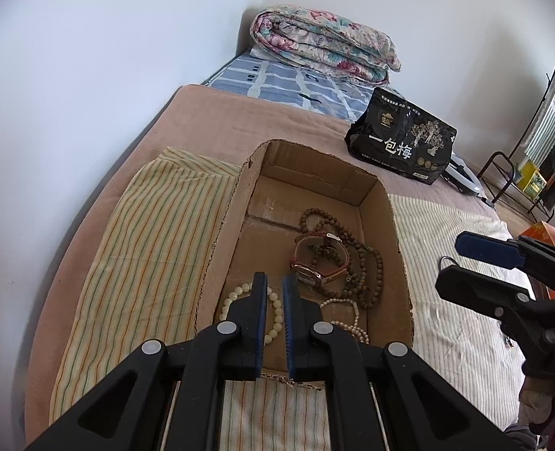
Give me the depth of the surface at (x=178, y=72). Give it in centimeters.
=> That's 42.5 cm.
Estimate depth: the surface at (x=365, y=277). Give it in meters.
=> I'd estimate 0.257 m.
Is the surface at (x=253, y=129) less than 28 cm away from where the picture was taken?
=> No
